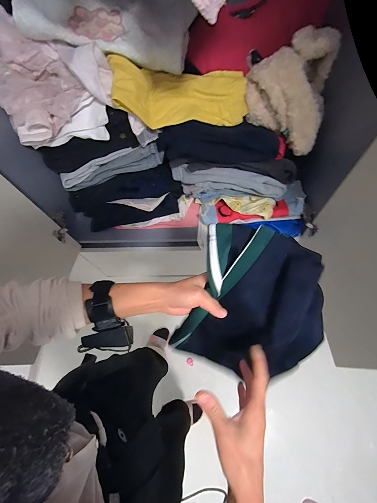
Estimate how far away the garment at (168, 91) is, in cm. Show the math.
Endpoints: (111, 88), (247, 108)
Actual size ≈ 33.4 cm
Size in pixels = √((247 - 111)² + (108 - 88)²) = 137 px
Focal length ≈ 230 px
Distance = focal length · actual size / size in pixels = 230 · 33.4 / 137 = 56.1 cm
